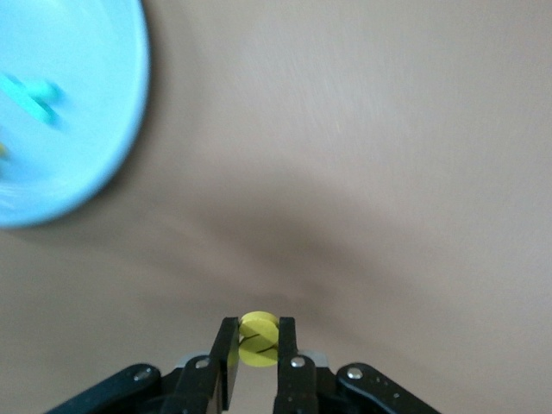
Q1. The blue plate at x=78, y=130 and the surface at x=51, y=328: distance? If it isn't there, say "unknown".
A1. 14.3cm.

Q2. Estimate the real-world distance between the surface at x=197, y=32 and the surface at x=108, y=165.
A2. 9.4cm.

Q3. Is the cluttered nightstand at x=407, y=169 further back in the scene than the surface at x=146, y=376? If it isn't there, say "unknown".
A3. unknown

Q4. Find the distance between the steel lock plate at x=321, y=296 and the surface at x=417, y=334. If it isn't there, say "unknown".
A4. unknown

